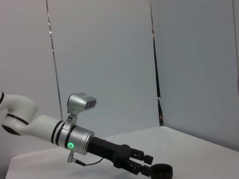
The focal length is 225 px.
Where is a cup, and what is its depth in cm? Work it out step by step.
Location: (161, 172)
Edges: (150, 171), (172, 171)
Apparent span = 172 - 150 = 22 px
Actual span ~ 4.6 cm
Depth = focal length * actual span / apparent span = 225 * 4.6 / 22 = 47.0 cm
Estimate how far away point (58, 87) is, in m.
0.810
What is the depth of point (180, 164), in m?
0.572
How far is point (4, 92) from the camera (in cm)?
75.1
